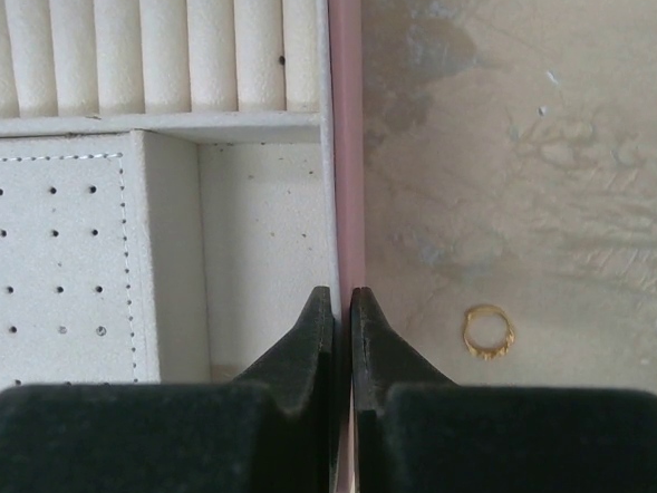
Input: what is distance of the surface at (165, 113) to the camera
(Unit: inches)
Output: about 5.1 inches
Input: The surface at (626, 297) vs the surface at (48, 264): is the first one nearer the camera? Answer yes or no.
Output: no
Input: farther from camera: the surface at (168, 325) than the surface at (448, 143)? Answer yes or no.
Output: no
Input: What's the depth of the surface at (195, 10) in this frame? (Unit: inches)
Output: about 5.2 inches
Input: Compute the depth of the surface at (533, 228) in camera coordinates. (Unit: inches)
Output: about 7.5 inches
